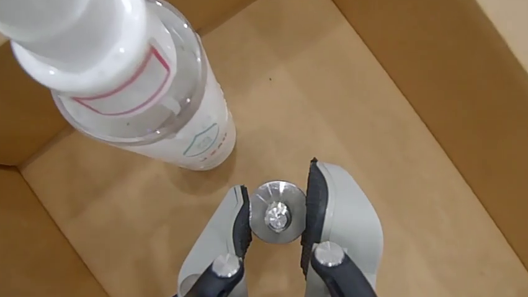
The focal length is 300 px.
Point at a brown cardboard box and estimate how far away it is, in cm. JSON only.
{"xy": [462, 38], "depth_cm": 12.0}
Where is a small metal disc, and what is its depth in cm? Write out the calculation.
Location: (277, 213)
Edges: (277, 180), (277, 243)
Apparent size = 243 - 180 = 63 px
Real size ≈ 2.6 cm
Distance = focal length × real size / apparent size = 300 × 2.6 / 63 = 12.4 cm
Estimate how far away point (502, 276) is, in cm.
17.4
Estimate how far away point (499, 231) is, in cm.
17.5
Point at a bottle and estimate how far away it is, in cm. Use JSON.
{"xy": [126, 70], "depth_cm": 5.8}
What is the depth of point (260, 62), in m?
0.17
